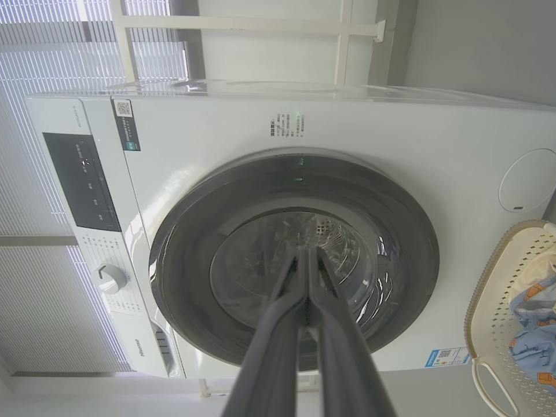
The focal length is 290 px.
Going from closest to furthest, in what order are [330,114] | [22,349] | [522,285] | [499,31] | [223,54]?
[330,114], [522,285], [499,31], [223,54], [22,349]

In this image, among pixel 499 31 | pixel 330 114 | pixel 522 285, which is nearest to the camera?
pixel 330 114

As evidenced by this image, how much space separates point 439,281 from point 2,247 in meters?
1.93

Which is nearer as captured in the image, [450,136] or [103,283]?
[450,136]

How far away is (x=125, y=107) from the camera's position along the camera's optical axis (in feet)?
1.23

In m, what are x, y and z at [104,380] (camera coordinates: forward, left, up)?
(1.934, 1.151, -1.146)

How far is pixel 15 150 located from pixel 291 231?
4.593ft

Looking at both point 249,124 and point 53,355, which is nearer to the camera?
point 249,124

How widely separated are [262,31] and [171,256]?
3.219 ft

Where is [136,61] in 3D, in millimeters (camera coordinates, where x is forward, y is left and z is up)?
(1101, 533, 555)

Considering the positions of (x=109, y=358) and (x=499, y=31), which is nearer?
(x=499, y=31)

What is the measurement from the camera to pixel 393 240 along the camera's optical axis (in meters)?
0.43

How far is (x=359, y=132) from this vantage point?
390 mm

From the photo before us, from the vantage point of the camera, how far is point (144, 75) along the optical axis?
1.14 m

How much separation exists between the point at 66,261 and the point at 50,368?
972 millimetres

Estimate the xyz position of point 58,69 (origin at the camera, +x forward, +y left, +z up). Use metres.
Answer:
(1.125, 0.845, 0.534)

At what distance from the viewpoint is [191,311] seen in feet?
1.66

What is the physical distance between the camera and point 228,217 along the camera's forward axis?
418 millimetres

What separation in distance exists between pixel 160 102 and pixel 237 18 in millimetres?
859

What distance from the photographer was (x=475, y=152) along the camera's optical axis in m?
0.40

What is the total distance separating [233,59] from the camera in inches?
44.18

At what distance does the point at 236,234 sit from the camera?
1.554 ft

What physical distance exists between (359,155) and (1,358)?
2.63 metres
